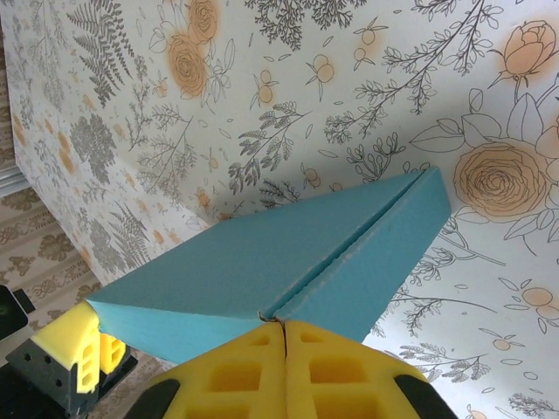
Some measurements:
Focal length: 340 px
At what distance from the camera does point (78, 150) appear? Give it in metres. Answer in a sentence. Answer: Point (78, 150) appears at a camera distance of 0.467 metres.
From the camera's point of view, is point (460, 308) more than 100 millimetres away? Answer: yes
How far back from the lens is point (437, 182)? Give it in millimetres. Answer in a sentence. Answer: Measured from the camera, point (437, 182) is 169 millimetres away.
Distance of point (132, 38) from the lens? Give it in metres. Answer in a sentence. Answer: In camera coordinates, point (132, 38) has a depth of 0.281 metres.
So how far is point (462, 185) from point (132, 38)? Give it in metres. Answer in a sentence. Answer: A string stretched from point (462, 185) to point (132, 38) would measure 0.275 metres.
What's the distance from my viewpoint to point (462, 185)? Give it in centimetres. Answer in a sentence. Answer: Looking through the camera, point (462, 185) is about 17.0 centimetres away.
